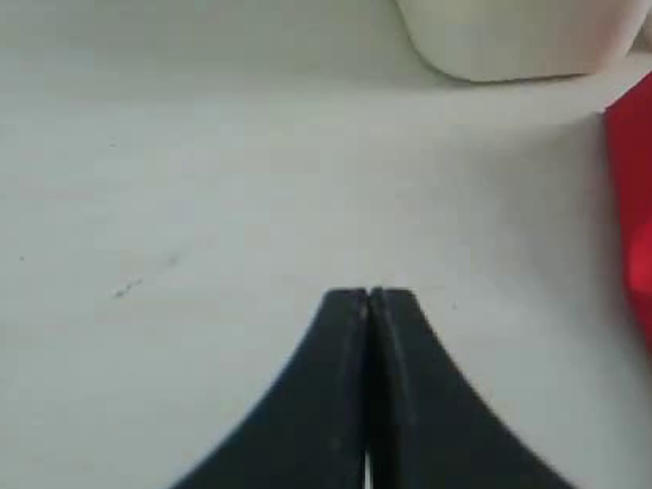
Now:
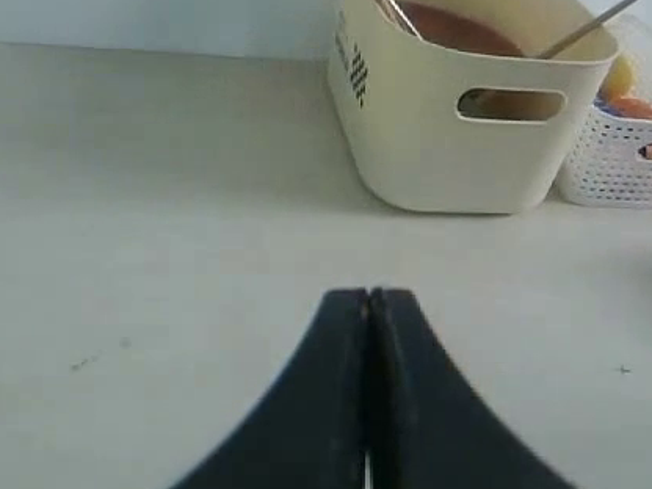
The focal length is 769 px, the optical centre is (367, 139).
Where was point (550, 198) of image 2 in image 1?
[637, 49]
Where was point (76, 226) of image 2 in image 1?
[106, 133]
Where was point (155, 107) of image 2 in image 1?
out of view
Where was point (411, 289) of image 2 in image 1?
[479, 172]
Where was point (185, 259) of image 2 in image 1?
[227, 160]
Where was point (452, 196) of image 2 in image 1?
[521, 60]
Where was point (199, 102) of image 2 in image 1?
out of view
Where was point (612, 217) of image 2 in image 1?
out of view
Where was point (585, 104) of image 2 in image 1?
out of view
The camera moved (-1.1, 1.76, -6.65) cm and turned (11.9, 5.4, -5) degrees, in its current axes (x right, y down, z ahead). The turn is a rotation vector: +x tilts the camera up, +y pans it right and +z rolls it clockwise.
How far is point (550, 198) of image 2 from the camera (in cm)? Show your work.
Same point in image 1: (637, 49)
Lens distortion: small
With the camera's turn undone = (637, 49) rotated by (-11.9, -5.4, 5) degrees = (558, 230)
Shift in y = 230 − 198 = 32 px
Pixels from centre = 230 − 139 = 91 px
Depth = (focal length × move down − pixels from centre × move ahead) ÷ shift = (769 × 1.76 − 91 × (-6.65)) ÷ 32 = (1353.44 − (-605.15)) ÷ 32 = 1958.59 ÷ 32 = 61.2 cm
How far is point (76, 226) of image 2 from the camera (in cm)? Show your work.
Same point in image 1: (106, 133)
Lens distortion: small
With the camera's turn undone = (106, 133) rotated by (-11.9, -5.4, 5) degrees = (11, 270)
Shift in x = 11 − 76 = -65 px
Pixels from centre = 11 − 367 = -356 px
Depth = (focal length × move right − pixels from centre × move ahead) ÷ shift = (769 × (-1.1) − (-356) × (-6.65)) ÷ (-65) = (-845.9 − 2367.4) ÷ (-65) = -3213.3 ÷ (-65) = 49.4 cm
